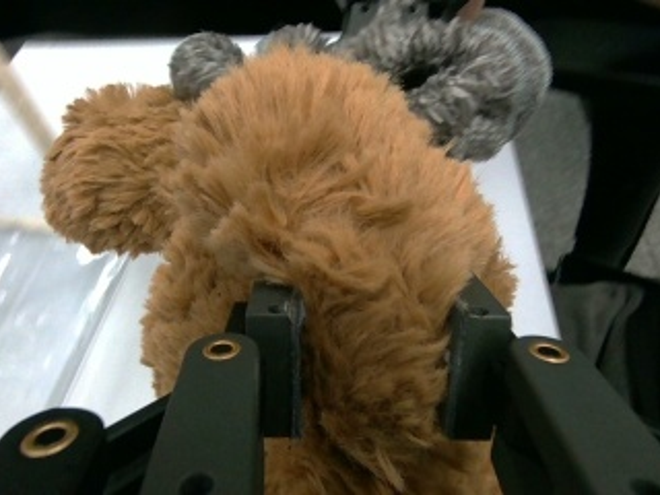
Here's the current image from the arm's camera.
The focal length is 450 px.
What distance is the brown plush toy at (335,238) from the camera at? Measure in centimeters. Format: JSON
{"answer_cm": 8.8}
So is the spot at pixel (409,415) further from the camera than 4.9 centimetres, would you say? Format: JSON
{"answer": true}
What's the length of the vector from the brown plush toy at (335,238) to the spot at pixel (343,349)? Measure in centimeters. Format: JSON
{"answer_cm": 2.2}
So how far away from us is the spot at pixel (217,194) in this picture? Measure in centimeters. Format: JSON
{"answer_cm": 9.5}
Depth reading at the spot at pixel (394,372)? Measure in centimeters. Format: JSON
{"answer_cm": 8.5}
